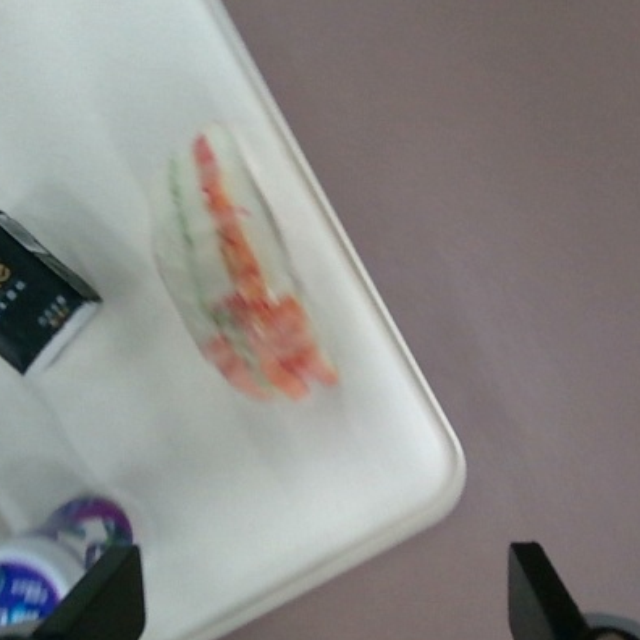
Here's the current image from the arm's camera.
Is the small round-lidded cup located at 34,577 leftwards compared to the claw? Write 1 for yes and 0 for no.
1
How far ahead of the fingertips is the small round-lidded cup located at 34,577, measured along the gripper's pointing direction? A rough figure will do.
10 centimeters.
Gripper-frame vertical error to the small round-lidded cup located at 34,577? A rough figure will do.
Down: 7 centimeters.
